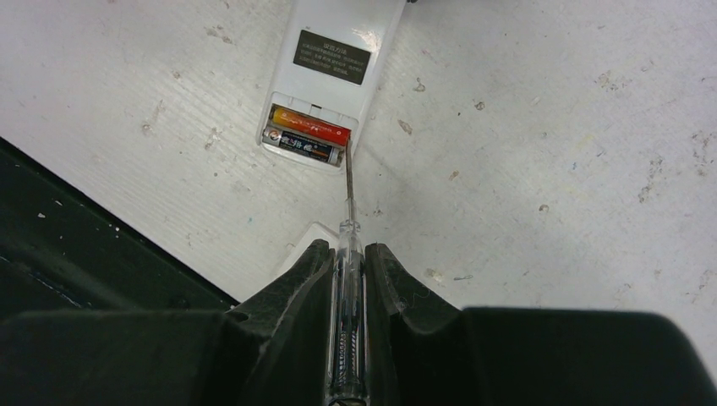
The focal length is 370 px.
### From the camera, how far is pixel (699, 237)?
9.4 inches

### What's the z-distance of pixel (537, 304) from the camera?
9.9 inches

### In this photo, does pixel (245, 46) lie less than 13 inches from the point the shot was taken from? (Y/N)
Y

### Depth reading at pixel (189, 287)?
9.5 inches

